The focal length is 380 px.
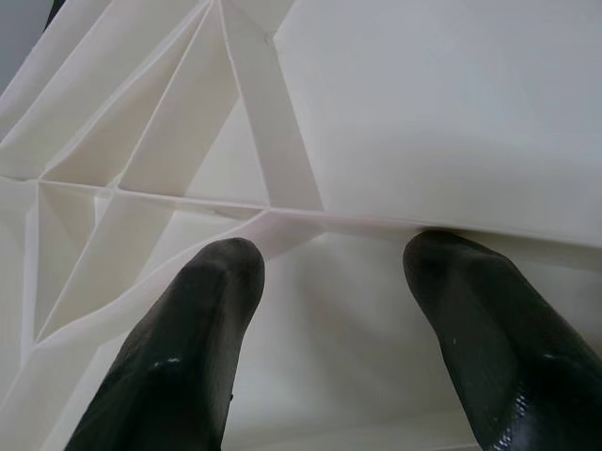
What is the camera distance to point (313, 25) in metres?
0.157

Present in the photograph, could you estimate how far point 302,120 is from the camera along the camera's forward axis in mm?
153

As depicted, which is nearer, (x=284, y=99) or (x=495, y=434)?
(x=495, y=434)

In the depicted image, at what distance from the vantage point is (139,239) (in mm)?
176

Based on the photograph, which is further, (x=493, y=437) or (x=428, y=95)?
(x=428, y=95)

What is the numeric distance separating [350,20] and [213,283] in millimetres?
123

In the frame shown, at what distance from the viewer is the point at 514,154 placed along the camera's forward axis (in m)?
0.102

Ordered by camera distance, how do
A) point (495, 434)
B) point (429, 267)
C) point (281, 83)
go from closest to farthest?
1. point (495, 434)
2. point (429, 267)
3. point (281, 83)

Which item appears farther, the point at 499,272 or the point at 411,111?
the point at 411,111

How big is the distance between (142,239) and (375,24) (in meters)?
0.134

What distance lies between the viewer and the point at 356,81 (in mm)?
140

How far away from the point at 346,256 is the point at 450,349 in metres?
0.048

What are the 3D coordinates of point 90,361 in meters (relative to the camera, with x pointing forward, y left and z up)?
(0.164, 0.093, -0.059)

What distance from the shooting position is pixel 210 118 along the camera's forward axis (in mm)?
173

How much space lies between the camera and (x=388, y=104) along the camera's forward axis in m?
0.132

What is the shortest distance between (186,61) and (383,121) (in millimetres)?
97

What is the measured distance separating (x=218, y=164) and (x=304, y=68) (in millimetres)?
55

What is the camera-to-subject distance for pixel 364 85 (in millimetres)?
138

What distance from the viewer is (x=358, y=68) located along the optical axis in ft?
0.460

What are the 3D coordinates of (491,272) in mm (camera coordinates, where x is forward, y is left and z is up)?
(70, -34, -9)

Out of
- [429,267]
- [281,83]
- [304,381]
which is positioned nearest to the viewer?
[429,267]

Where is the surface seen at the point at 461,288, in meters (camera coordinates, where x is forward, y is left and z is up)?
(0.074, -0.030, -0.012)
